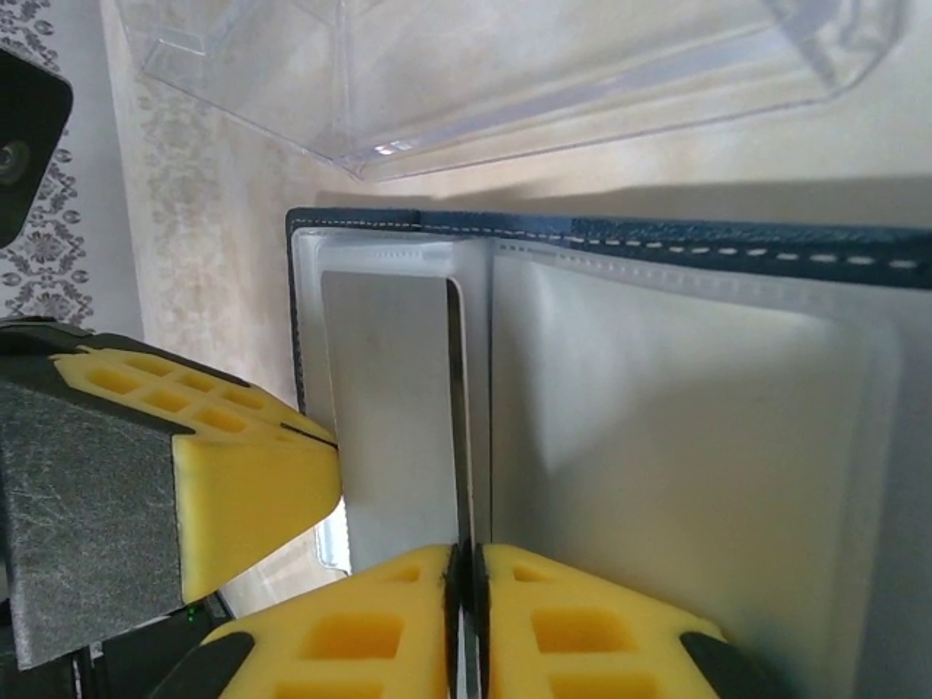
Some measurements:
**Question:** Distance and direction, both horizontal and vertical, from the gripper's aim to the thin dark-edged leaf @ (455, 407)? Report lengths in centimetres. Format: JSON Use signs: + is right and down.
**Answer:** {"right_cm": -0.2, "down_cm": -2.4}

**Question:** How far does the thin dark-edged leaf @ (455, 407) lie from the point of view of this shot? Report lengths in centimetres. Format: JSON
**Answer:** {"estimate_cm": 9.5}

